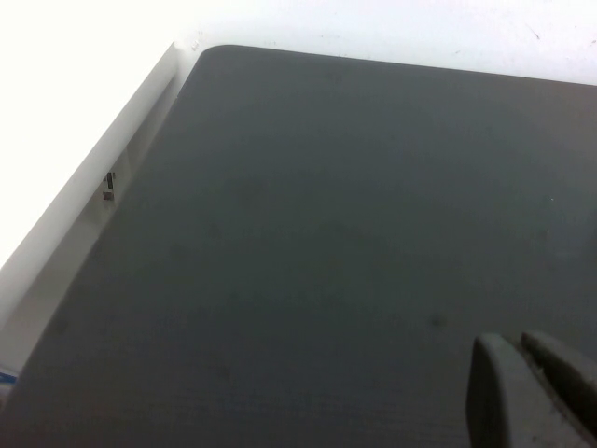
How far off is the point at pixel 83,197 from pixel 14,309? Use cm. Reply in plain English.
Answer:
approx 10.9 cm
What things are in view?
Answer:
Dark flat surface, white border, part of a gripper
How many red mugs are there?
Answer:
None
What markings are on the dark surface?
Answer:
It is mostly plain, with a few faint darker smudges and small specks.
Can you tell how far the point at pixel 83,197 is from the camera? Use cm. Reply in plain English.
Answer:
Around 41.6 cm.
